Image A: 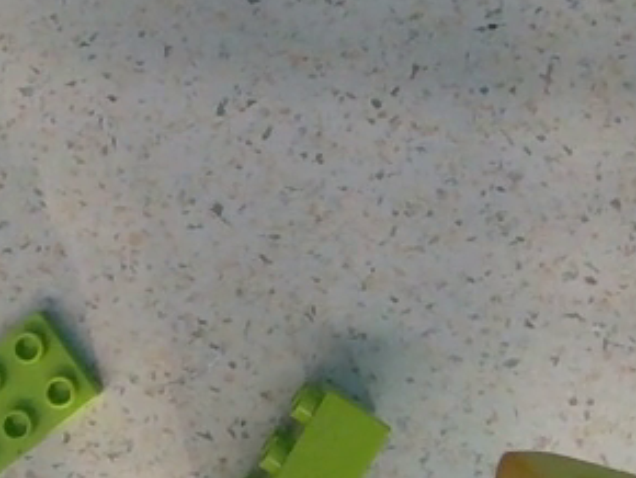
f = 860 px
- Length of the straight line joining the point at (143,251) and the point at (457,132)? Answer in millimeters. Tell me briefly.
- Approximately 103 mm.
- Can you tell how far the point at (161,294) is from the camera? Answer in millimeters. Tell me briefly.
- I'd estimate 262 mm.
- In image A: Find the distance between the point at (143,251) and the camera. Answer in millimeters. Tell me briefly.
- Roughly 262 mm.
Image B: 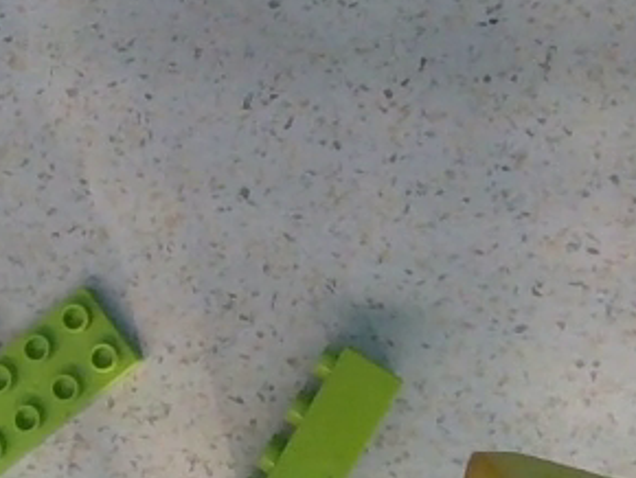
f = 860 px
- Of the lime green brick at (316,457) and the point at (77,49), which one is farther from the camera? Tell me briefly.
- The point at (77,49) is the farther one.
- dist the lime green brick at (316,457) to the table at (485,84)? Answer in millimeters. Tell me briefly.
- Roughly 134 mm in a straight line.
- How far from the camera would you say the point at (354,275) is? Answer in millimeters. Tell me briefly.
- Around 289 mm.
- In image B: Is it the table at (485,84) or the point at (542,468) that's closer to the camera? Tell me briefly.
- The point at (542,468) is nearer the lens.
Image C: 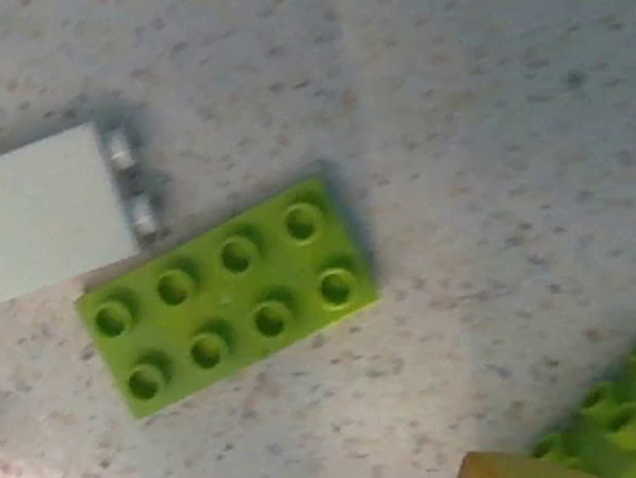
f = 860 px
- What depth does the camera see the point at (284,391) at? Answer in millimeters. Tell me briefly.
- It's 207 mm away.
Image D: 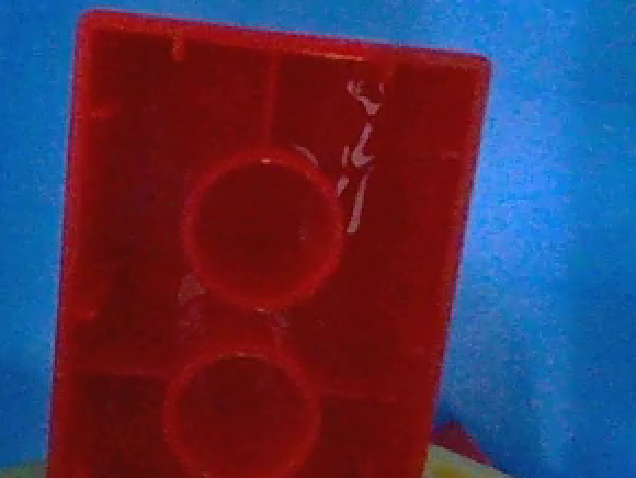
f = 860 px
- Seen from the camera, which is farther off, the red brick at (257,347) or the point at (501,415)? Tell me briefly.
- That would be the point at (501,415).
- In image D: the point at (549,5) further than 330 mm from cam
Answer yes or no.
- no
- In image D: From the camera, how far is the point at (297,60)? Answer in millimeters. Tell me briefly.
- 62 mm from the camera.
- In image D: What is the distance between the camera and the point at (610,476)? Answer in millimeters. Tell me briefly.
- Close to 161 mm.
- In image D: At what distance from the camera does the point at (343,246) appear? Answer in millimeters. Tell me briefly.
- Looks like 67 mm.
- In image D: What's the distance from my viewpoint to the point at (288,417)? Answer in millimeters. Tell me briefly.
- About 68 mm.
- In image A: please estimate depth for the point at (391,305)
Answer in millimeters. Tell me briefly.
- Roughly 266 mm.
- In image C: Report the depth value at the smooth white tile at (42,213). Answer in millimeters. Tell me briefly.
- I'd estimate 186 mm.
